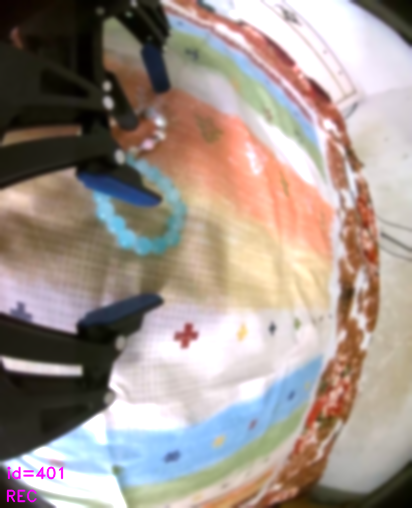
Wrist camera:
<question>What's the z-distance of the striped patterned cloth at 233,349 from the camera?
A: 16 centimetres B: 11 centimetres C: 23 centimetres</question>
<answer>A</answer>
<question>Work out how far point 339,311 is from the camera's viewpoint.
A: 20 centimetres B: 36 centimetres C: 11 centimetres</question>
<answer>B</answer>
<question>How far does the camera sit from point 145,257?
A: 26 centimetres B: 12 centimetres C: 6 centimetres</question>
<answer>B</answer>
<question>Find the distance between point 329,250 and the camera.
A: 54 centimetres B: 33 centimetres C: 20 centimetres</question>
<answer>B</answer>
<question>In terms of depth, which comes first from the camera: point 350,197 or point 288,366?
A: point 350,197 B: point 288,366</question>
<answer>B</answer>
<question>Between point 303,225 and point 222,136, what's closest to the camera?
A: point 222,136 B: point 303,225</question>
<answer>A</answer>
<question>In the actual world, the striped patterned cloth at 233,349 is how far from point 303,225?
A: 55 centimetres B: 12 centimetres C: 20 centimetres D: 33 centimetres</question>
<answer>C</answer>
